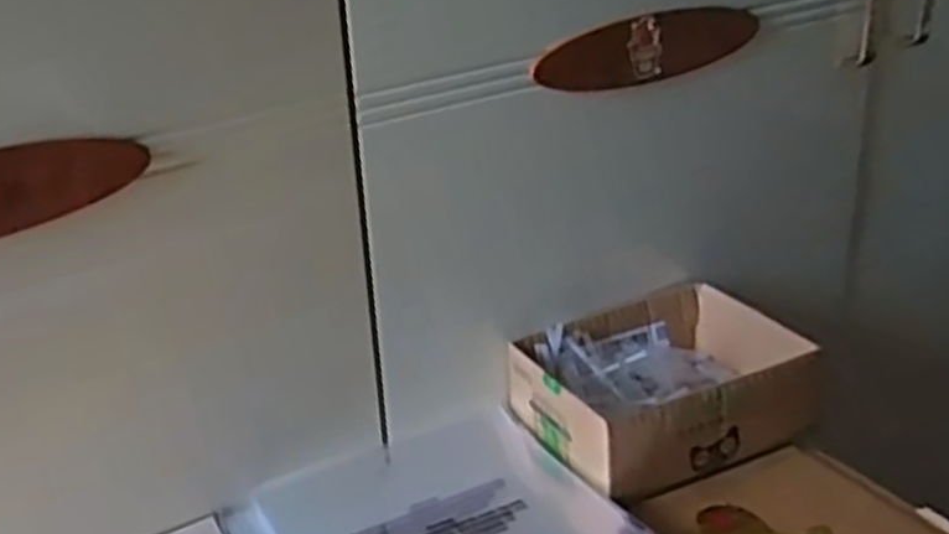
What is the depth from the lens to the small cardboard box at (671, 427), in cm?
70.1
